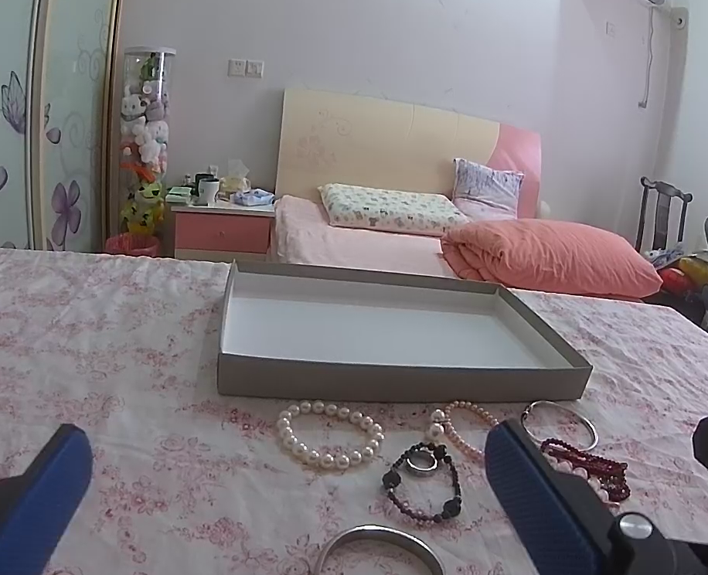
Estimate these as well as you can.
The camera is separated from the silver cuff at column 379, row 574 by 0.2m.
The camera is separated from the pink pillow at column 548, row 257 by 1.4m.
The camera is separated from the nightstand at column 223, row 226 by 2.1m.
The camera is separated from the shallow grey box at column 401, row 382 by 0.4m.
The camera is separated from the spot at pixel column 36, row 70 by 1.2m.
The camera is separated from the spot at pixel column 422, row 376 by 0.4m.
